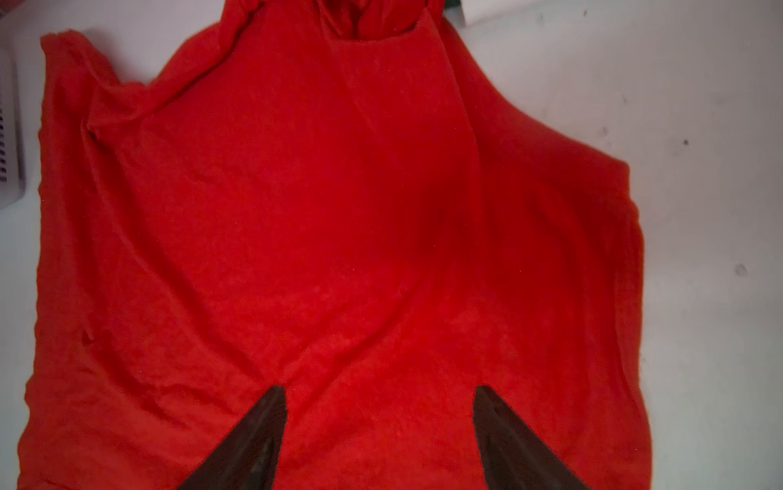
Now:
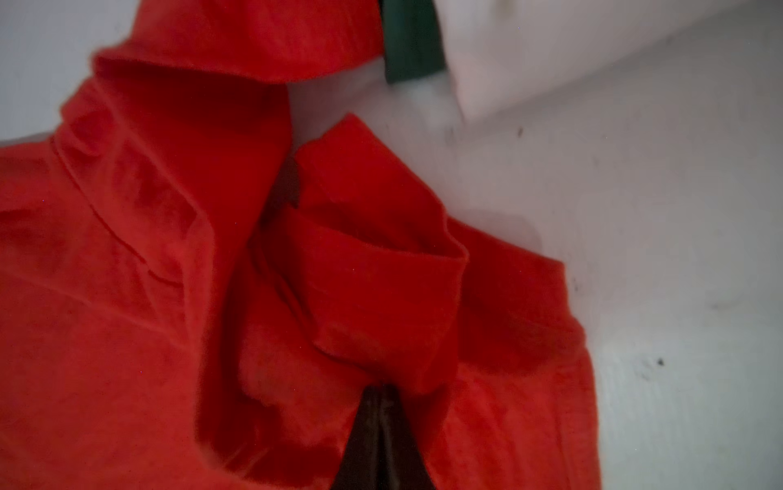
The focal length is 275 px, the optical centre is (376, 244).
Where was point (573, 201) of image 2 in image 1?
[625, 46]
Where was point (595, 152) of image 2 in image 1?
[638, 17]
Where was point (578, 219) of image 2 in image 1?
[629, 56]
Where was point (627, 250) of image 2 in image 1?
[661, 72]
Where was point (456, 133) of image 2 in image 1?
[549, 14]
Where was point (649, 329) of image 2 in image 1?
[680, 120]
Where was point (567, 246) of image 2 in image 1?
[622, 73]
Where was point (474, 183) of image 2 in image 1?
[560, 42]
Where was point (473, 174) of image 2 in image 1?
[560, 37]
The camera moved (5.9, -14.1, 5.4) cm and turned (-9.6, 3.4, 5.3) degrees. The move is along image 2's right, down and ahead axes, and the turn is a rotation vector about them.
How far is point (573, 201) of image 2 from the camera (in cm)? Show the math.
Match in image 1: (625, 46)
Lens distortion: small, but non-square pixels can throw off triangulation
Estimated depth ≈ 10.3 cm
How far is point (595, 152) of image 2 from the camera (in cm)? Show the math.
Match in image 1: (638, 17)
Lens distortion: small, but non-square pixels can throw off triangulation
Estimated depth ≈ 9.9 cm
